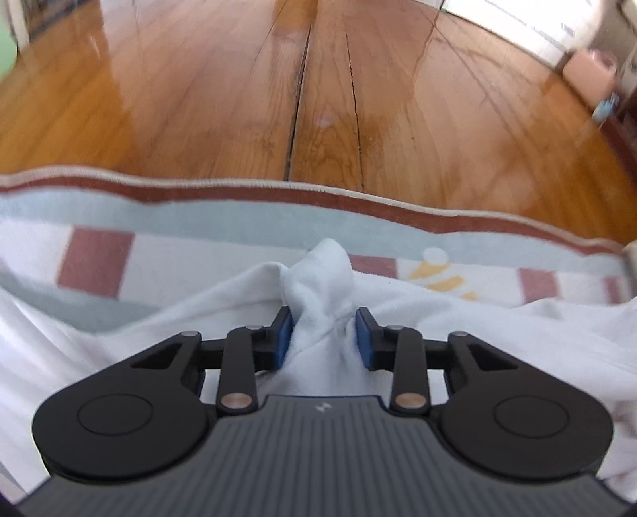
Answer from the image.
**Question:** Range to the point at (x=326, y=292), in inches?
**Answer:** about 6.0 inches

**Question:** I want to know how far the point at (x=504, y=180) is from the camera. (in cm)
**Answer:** about 34.9 centimetres

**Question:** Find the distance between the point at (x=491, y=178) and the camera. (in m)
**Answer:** about 0.343 metres

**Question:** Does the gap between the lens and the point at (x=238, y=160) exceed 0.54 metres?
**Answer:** no

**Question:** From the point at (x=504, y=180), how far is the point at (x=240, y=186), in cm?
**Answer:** about 33.7 centimetres

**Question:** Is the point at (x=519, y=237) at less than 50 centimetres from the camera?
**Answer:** yes

